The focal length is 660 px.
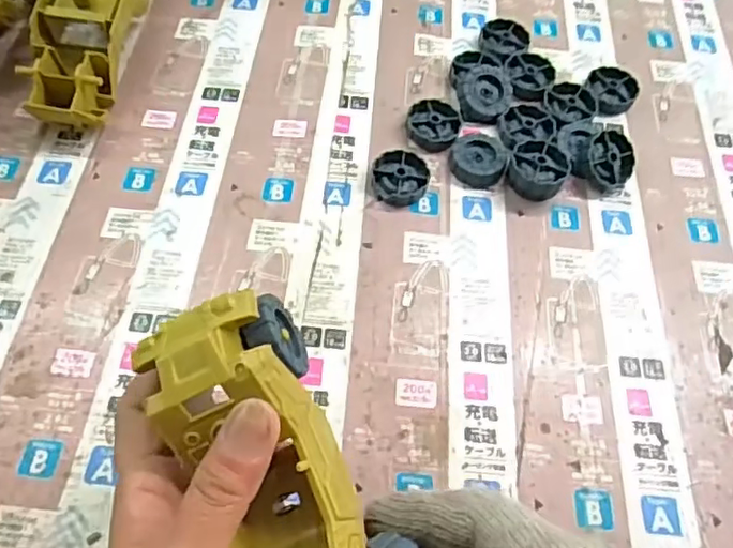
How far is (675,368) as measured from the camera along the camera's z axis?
393 millimetres

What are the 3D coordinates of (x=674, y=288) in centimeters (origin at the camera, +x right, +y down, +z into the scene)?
(19.8, 0.9, 42.2)

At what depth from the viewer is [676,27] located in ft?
1.801

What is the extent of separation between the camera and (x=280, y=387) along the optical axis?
0.829 ft

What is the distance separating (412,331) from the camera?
1.300 feet

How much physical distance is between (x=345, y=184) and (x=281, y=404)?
0.740 ft

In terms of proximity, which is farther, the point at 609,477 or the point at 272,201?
the point at 272,201

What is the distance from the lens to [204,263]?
16.24 inches

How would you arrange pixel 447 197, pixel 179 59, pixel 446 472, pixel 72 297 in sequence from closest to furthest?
pixel 446 472, pixel 72 297, pixel 447 197, pixel 179 59

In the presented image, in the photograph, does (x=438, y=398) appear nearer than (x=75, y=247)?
Yes

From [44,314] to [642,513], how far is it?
0.359 metres

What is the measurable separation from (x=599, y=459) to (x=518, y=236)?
0.490 ft

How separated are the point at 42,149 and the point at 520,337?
35.1cm

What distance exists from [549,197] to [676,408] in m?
0.154

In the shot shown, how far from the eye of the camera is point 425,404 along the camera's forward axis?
0.373 meters

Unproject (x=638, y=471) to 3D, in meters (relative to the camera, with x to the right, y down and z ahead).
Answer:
(0.150, 0.109, 0.363)

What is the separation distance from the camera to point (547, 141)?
46.5 centimetres

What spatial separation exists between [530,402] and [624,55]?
31.5 cm

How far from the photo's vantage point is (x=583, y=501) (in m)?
0.352

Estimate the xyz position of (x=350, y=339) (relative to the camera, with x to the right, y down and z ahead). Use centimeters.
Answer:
(-0.9, 3.9, 39.0)

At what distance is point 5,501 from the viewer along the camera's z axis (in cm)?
33.9

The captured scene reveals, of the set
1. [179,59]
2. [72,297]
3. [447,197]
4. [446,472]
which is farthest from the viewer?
[179,59]

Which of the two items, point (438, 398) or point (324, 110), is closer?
point (438, 398)
